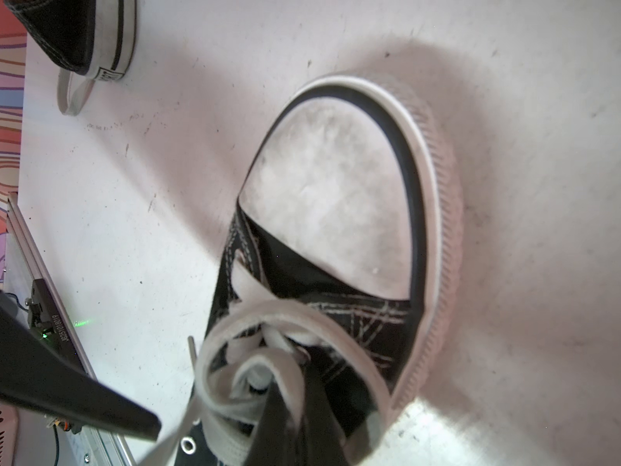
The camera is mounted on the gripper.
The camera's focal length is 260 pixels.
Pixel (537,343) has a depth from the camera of 8.2 cm.
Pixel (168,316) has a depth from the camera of 19.1 cm.
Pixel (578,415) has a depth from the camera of 7.9 cm.
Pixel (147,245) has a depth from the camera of 20.1 cm.
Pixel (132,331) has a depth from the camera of 22.3 cm.
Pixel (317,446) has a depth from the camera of 6.1 cm.
